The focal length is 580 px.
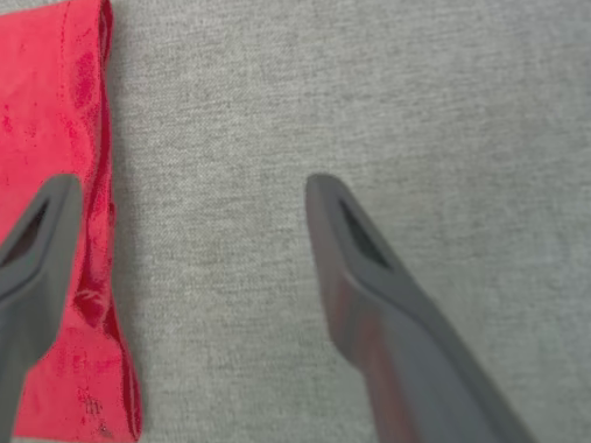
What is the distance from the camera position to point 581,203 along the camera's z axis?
0.590 ft

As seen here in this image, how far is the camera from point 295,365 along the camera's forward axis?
7.08 inches

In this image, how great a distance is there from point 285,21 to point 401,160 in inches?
2.26

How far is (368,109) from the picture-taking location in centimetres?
18.1

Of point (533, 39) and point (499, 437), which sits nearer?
point (499, 437)

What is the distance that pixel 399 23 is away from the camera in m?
0.18

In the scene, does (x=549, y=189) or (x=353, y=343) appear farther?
(x=549, y=189)

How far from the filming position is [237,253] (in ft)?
0.59

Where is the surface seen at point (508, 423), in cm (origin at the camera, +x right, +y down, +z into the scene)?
(2.3, 2.2, 7.1)

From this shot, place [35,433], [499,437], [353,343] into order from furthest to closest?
1. [35,433]
2. [353,343]
3. [499,437]

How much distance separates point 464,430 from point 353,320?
23 mm

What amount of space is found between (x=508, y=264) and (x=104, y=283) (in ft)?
0.39

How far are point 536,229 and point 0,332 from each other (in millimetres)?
152

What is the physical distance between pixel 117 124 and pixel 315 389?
0.10 meters

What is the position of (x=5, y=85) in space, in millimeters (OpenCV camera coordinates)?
(-96, -45, 174)

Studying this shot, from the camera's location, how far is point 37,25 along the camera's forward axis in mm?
177

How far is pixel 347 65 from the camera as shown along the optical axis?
0.596 ft

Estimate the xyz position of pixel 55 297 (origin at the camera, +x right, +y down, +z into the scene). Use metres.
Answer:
(-0.036, 0.012, 0.083)

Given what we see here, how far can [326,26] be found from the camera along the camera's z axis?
0.18 metres

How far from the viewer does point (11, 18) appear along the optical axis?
0.18 metres

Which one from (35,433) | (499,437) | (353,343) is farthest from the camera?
(35,433)

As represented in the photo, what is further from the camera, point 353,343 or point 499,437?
point 353,343

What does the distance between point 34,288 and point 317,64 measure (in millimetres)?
128
